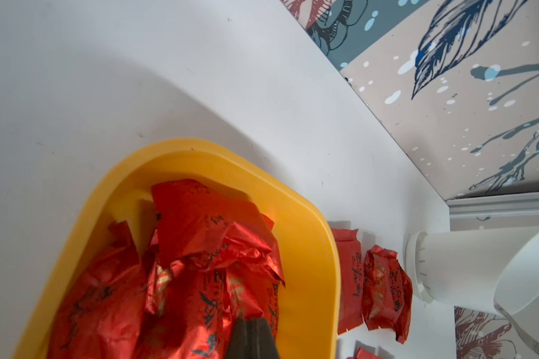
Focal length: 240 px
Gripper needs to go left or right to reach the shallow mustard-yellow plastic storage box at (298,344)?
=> right
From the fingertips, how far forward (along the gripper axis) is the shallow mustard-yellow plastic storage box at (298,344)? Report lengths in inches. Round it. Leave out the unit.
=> 2
